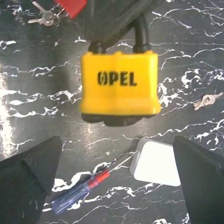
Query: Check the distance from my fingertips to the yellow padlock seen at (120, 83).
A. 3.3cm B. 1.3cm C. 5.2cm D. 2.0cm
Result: C
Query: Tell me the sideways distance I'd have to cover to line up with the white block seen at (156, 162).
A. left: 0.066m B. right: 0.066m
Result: B
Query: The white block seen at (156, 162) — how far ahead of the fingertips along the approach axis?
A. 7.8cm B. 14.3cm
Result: A
